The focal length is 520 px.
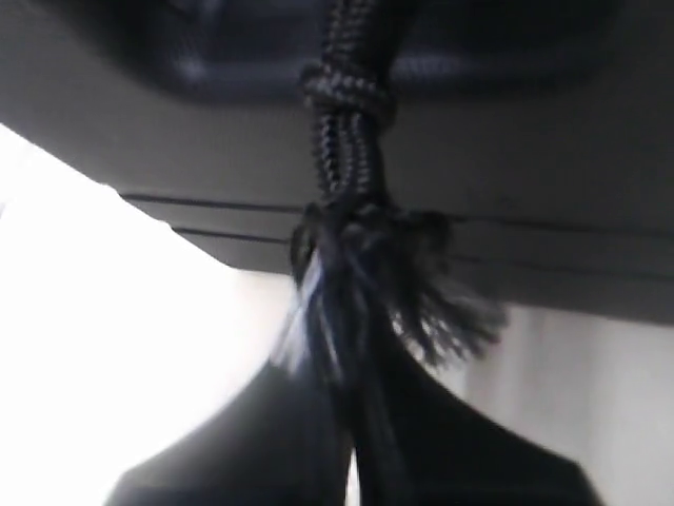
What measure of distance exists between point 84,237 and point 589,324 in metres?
0.34

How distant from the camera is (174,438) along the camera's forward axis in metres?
0.29

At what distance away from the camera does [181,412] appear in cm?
30.1

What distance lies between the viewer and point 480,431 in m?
0.07

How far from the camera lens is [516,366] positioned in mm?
249

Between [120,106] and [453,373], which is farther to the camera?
[453,373]

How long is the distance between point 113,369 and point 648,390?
29.6 centimetres

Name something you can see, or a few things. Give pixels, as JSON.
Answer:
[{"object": "frayed knot", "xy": [384, 290]}, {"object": "black cord", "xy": [343, 136]}]

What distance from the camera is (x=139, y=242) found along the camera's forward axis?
1.224ft

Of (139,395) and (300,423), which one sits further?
(139,395)

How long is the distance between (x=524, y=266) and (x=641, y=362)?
7.2 cm

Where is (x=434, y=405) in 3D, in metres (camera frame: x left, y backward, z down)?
(-0.014, -0.074, 0.025)

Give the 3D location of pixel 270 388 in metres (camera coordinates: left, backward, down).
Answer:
(0.010, -0.080, 0.024)

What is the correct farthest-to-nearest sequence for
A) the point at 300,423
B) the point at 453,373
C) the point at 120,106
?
the point at 453,373, the point at 120,106, the point at 300,423

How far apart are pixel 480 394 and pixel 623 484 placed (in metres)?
0.07

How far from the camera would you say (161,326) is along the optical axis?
1.093 ft

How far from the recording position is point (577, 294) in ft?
0.76

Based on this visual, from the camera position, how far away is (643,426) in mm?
221
